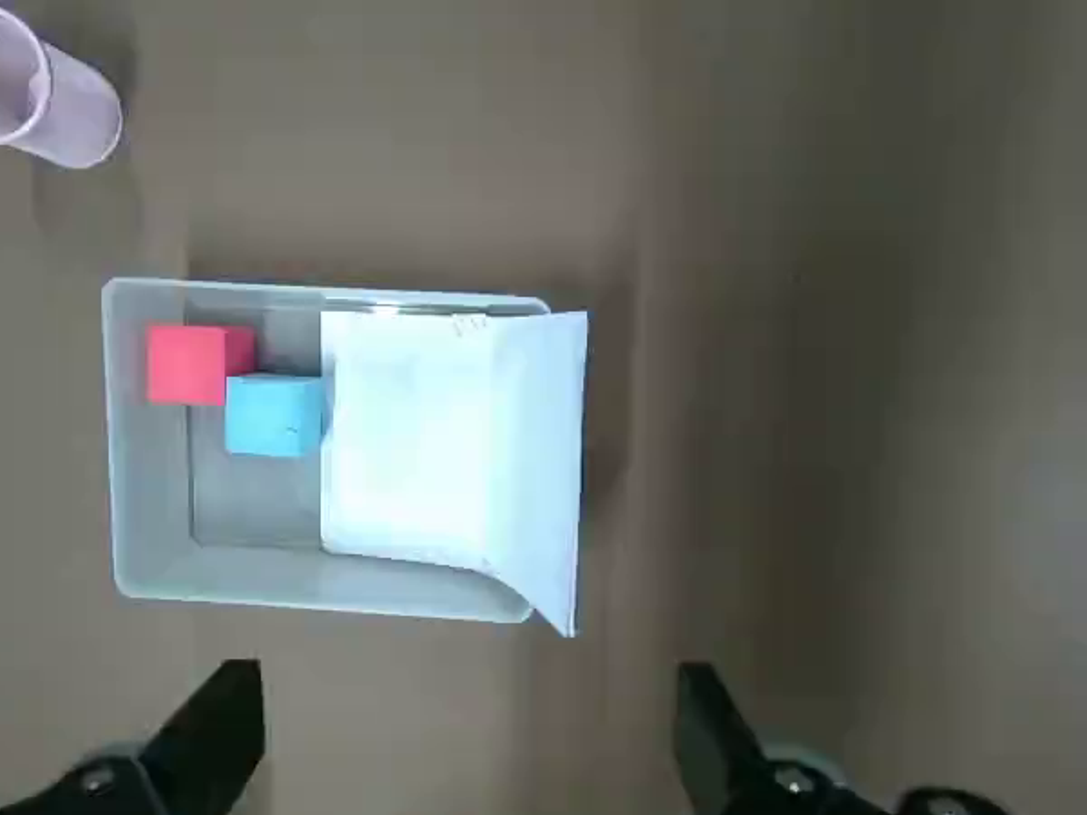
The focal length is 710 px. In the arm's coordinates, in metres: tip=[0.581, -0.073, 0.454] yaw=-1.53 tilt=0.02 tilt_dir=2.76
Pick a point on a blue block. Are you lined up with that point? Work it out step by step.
Blue block: pixel (272, 408)
Spot straight below the gripper: (513, 430)
Gap right in the image ≈ -0.185 m
Gap up in the image ≈ 0.024 m
Image right, in the arm's axes = (cos(yaw), sin(yaw)) = (cos(-1.53), sin(-1.53)) = (0.041, -0.999)
Image up, in the arm's axes = (-sin(yaw), cos(yaw)) = (0.999, 0.041)
Move = gap right · image right + gap up · image up = -0.185 · (0.041, -0.999) + 0.024 · (0.999, 0.041) = (0.016, 0.186) m
Target = tip + move = (0.581, -0.073) + (0.016, 0.186) = (0.597, 0.113) m
Distance to move = √(0.016² + 0.186²) = 0.187 m
Lined up (within 0.02 m)? 0.187 ≥ 0.02, so no
